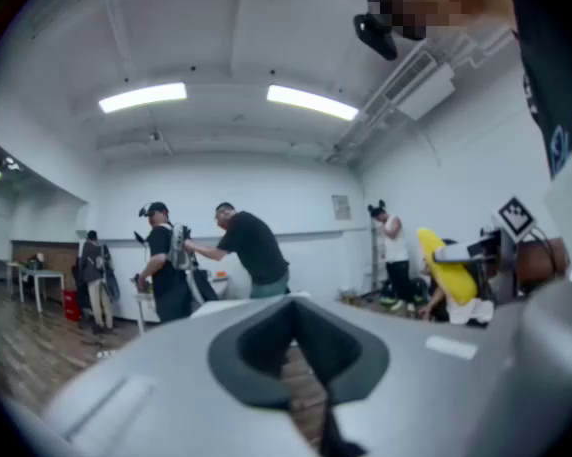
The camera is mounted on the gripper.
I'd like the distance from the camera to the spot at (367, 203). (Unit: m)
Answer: Approx. 3.262 meters.
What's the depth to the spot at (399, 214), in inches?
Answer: Approx. 97.7 inches.
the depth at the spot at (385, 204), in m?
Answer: Approx. 2.782 meters.
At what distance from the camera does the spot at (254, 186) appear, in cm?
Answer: Approx. 270.8 centimeters.
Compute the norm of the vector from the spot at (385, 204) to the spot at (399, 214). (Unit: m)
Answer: Approx. 0.397 meters.
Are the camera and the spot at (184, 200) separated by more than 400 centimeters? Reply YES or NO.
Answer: NO.
